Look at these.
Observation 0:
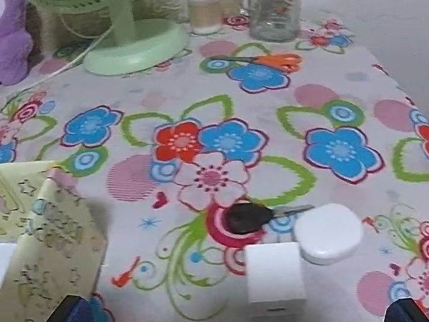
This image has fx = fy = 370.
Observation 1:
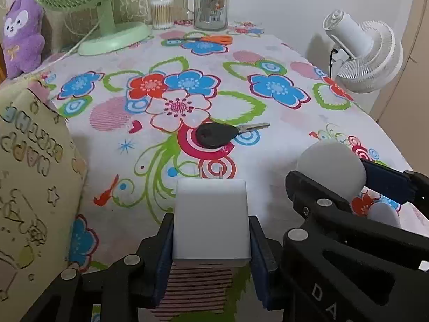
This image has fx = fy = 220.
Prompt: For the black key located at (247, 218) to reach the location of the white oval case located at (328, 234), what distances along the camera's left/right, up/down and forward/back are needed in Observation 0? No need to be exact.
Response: Right by 6 cm, down by 1 cm, back by 3 cm.

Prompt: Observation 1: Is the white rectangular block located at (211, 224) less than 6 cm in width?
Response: Yep.

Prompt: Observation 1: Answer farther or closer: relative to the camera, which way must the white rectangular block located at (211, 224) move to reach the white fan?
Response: Farther.

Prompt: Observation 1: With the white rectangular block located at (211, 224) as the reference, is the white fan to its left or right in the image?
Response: Right.

